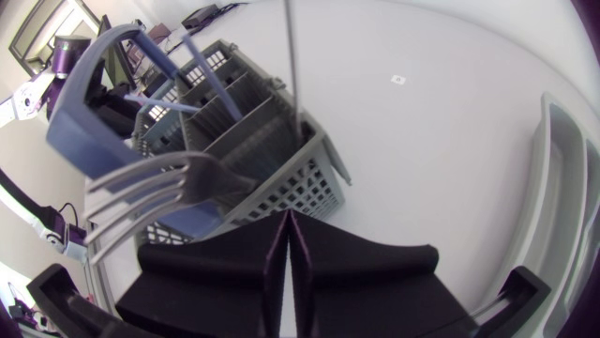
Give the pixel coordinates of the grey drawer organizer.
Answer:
[562, 188]

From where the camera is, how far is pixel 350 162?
0.715ft

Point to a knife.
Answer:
(293, 65)

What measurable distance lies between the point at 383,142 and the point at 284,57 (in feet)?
0.811

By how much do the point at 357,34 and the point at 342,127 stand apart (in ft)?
0.694

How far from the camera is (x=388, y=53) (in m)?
0.276

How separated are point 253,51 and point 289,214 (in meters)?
0.427

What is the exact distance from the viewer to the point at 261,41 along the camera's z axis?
0.431m

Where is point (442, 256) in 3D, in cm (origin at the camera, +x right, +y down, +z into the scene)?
(13.3, 8.7, 13.9)

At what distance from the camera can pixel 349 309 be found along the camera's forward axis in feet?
0.113

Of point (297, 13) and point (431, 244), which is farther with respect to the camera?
point (297, 13)

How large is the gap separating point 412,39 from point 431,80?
0.105 metres

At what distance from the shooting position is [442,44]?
24.6 cm

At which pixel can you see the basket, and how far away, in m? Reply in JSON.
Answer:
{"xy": [280, 178], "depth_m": 0.116}

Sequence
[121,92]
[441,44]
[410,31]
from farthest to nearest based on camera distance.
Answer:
[410,31] > [441,44] > [121,92]

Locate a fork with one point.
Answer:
(160,188)

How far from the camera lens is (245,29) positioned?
0.514m

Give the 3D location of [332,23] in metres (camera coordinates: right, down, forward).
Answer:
(0.084, -0.279, 0.372)

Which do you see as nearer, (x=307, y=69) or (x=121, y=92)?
(x=121, y=92)

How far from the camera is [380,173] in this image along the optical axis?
20.0 cm

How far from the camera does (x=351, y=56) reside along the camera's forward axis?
0.978 feet
